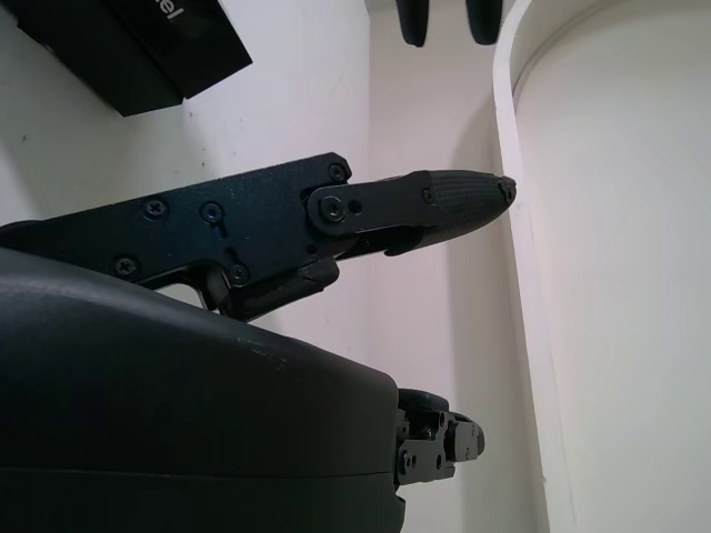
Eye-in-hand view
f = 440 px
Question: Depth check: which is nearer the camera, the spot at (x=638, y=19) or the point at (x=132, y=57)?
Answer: The point at (x=132, y=57) is in front.

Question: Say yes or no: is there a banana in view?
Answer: No, there's no banana.

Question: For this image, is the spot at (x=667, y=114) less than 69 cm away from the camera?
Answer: no

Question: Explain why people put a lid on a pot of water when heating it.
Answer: A lid traps heat and steam, so the water boils faster and uses less energy.

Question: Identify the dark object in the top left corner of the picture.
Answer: It is a black, box-shaped object with pale lettering on it.

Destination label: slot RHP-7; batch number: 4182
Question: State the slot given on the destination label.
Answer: RHP-7

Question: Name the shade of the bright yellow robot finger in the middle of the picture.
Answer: It's black, not yellow.

